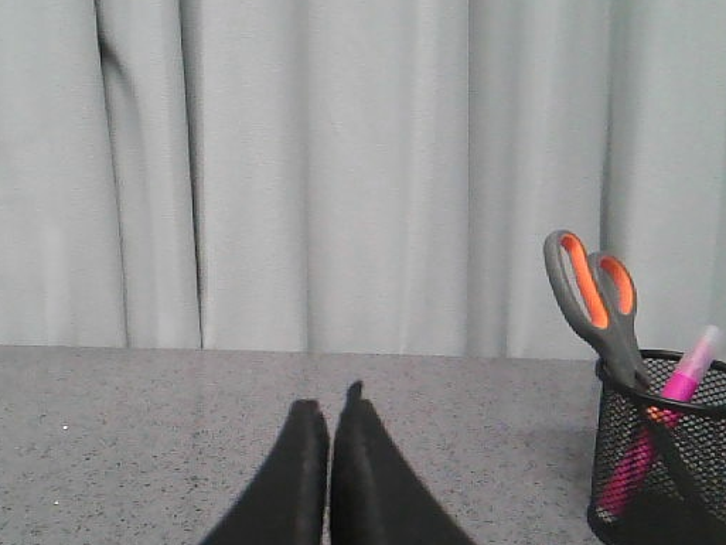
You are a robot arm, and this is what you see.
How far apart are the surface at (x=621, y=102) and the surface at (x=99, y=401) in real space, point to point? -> approximately 21.7 inches
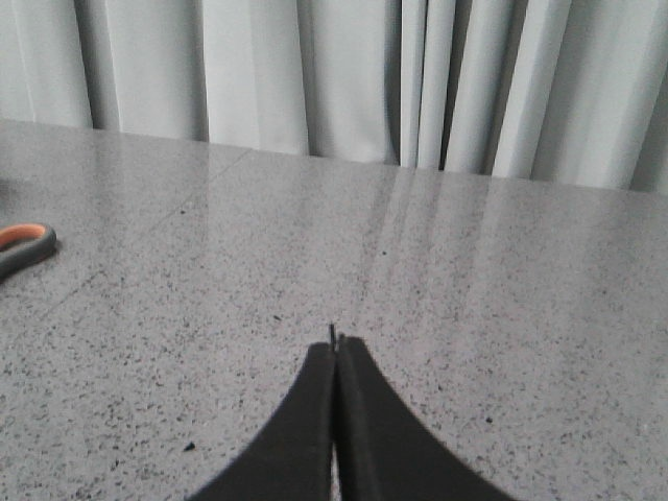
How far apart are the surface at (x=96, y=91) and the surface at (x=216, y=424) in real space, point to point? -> approximately 23.5 inches
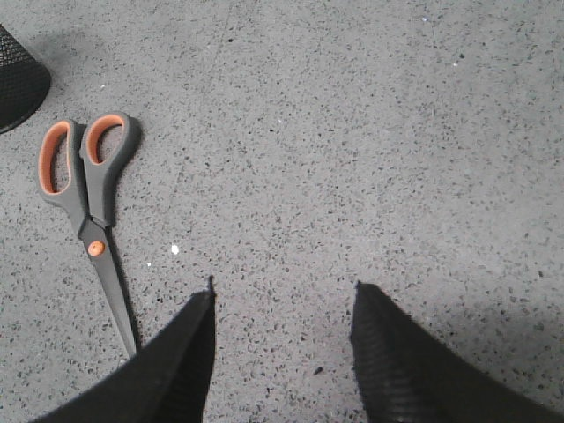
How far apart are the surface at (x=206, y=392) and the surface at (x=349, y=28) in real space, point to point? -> approximately 11.6 inches
